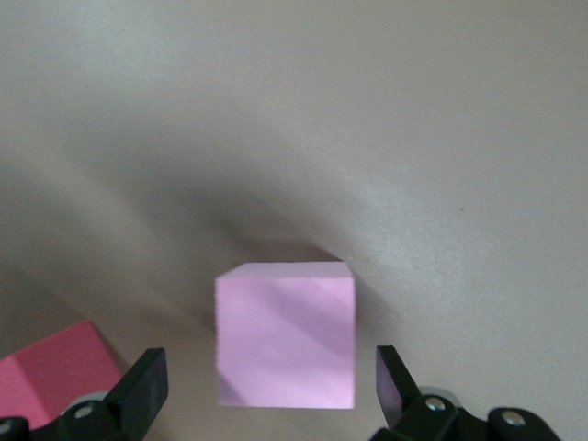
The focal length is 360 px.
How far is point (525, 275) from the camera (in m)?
0.208
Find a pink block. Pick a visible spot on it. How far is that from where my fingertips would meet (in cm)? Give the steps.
Where the fingertips would meet: pixel (272, 351), depth ≈ 16.4 cm
Pink block: pixel (285, 314), depth ≈ 16.3 cm
Ahead = object depth - fingertip depth = 16.3 - 16.4 = -0.1 cm
Right of the fingertips ≈ 0.6 cm
Down from the fingertips ≈ -1.7 cm
Total distance = sqrt(ahead^2 + right^2 + down^2) = sqrt((-0.1)^2 + 0.6^2 + (-1.7)^2) = 1.8 cm
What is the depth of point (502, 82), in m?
0.208
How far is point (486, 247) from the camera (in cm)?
21.0
